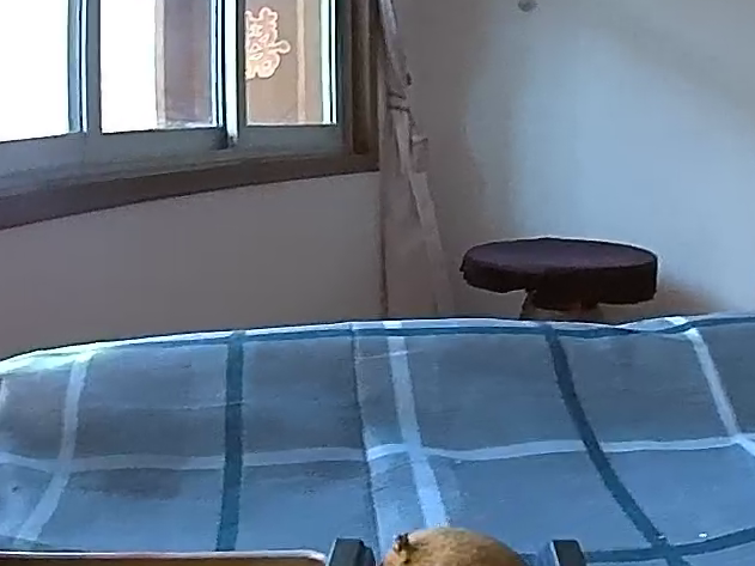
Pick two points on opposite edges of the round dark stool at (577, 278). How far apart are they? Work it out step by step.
True span ≈ 59.7 cm
Edge pixels: (463, 278), (658, 278)
Span in the image = 658 - 463 = 195 px
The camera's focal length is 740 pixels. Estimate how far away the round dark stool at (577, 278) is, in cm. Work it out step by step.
Depth = focal length × true span / span in the image = 740 × 59.7 / 195 = 226.6 cm
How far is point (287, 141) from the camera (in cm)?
209.6
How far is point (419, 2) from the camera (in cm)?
254.9
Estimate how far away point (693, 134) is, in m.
2.391
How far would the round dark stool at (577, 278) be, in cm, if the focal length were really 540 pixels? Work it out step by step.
Depth = focal length × true span / span in the image = 540 × 59.7 / 195 = 165.3 cm
